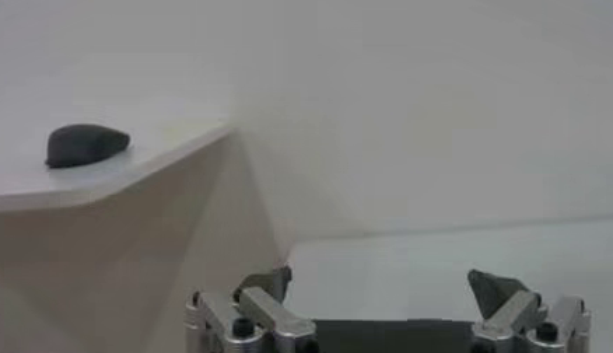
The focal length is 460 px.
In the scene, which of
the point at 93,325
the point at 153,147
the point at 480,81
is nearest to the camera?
the point at 153,147

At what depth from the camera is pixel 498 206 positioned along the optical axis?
696mm

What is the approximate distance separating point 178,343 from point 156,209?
26.3cm

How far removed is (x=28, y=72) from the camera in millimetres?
754

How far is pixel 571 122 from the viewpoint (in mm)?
640

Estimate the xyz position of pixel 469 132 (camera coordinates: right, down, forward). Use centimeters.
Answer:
(24.7, -6.7, 67.0)

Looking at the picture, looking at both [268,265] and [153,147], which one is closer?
[153,147]

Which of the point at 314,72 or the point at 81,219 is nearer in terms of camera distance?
the point at 314,72

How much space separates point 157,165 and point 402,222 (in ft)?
1.273

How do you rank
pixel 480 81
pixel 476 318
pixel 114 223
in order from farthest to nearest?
1. pixel 114 223
2. pixel 480 81
3. pixel 476 318

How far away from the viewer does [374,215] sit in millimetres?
736

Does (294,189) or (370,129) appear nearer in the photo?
(370,129)

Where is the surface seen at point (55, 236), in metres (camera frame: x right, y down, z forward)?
(-0.425, 0.101, 0.845)

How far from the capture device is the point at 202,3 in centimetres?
67.9

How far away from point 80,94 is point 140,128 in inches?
4.26

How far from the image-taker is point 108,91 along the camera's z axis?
74.4cm

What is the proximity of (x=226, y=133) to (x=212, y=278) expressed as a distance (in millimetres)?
260

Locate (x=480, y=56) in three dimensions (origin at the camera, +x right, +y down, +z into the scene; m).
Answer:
(0.252, -0.173, 0.635)

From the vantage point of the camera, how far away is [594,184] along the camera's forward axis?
2.168 feet

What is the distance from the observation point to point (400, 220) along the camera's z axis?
0.731 metres

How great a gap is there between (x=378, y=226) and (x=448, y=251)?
129 mm

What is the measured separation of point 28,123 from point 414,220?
63.2 centimetres

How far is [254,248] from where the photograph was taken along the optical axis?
0.791 meters
